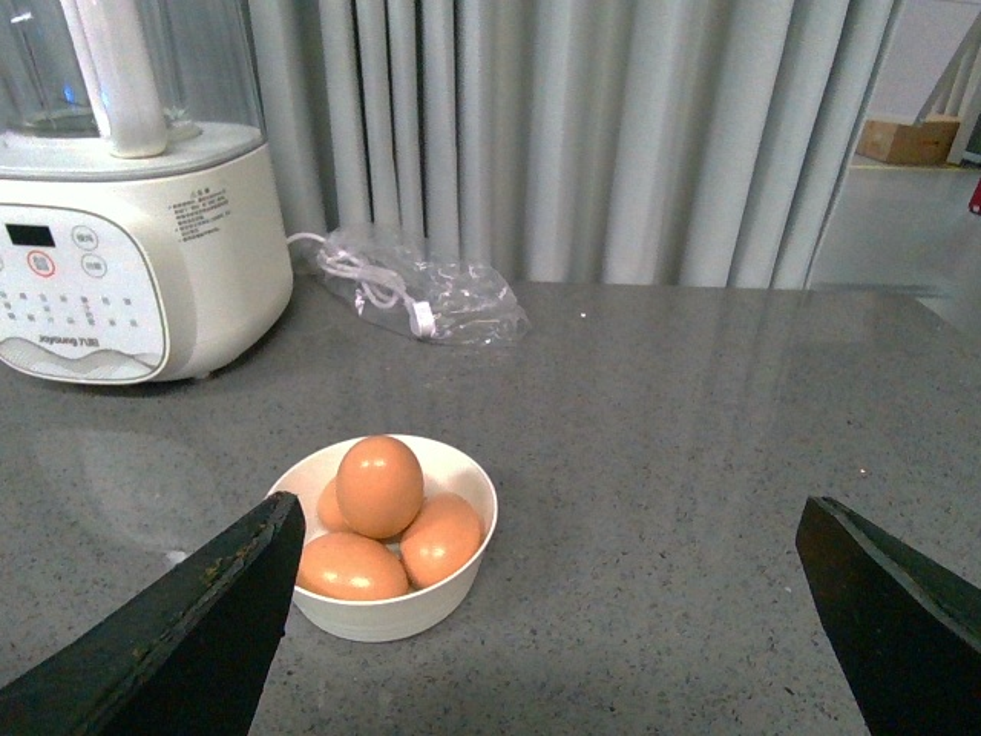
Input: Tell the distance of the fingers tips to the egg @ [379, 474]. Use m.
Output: ~0.20 metres
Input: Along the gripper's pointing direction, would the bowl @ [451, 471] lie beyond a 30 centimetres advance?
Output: No
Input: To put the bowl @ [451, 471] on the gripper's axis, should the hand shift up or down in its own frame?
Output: Down
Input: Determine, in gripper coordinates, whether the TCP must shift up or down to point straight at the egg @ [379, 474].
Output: Down
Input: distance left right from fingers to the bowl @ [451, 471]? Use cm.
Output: Left: 3 centimetres
